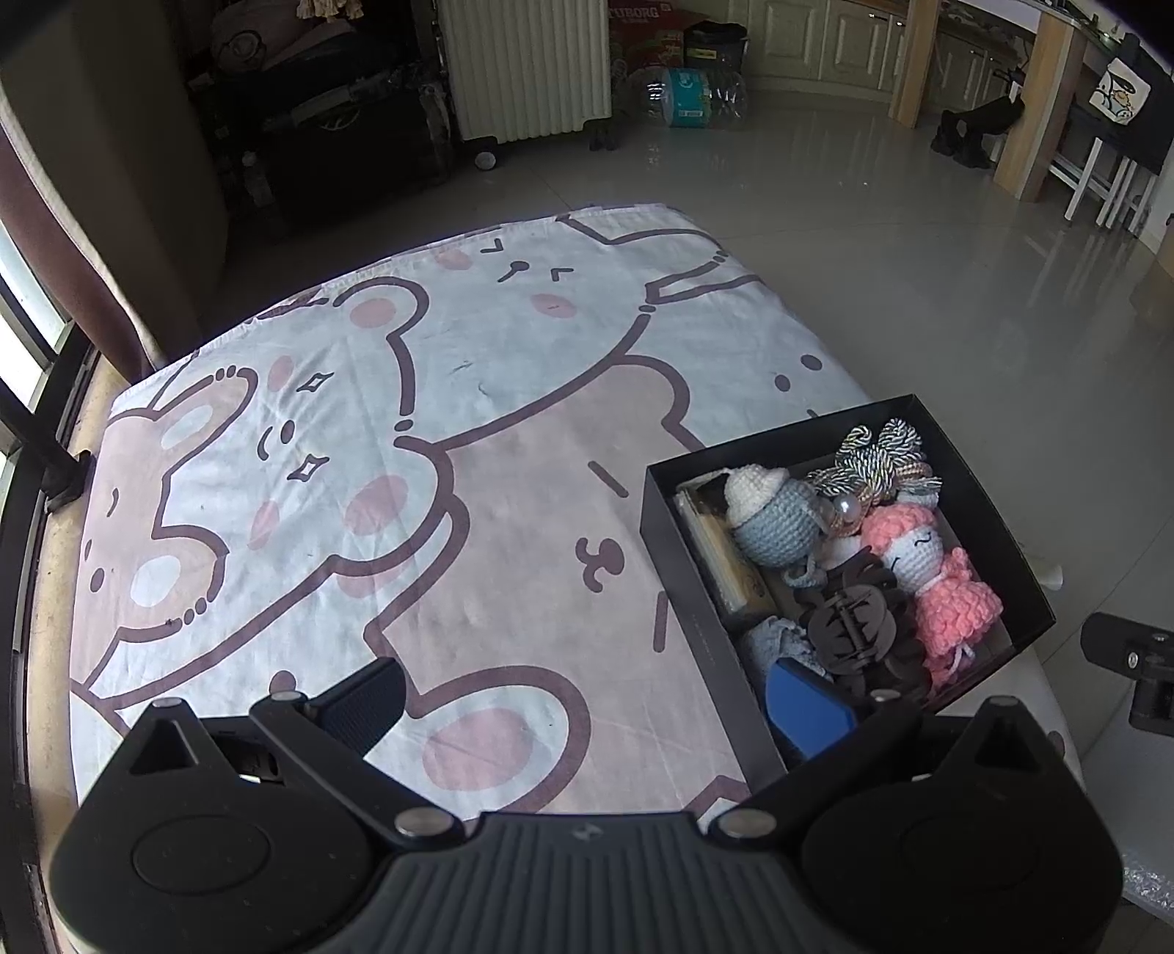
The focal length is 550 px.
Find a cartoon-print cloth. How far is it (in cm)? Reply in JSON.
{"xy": [409, 461], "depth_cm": 38.0}
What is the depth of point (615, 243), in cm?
51.1
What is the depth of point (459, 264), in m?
0.499
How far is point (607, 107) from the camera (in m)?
0.950
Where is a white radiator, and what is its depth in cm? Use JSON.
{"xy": [523, 71], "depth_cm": 83.6}
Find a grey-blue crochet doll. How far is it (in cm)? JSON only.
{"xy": [776, 521], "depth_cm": 28.0}
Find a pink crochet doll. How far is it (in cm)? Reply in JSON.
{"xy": [960, 607], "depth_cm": 25.0}
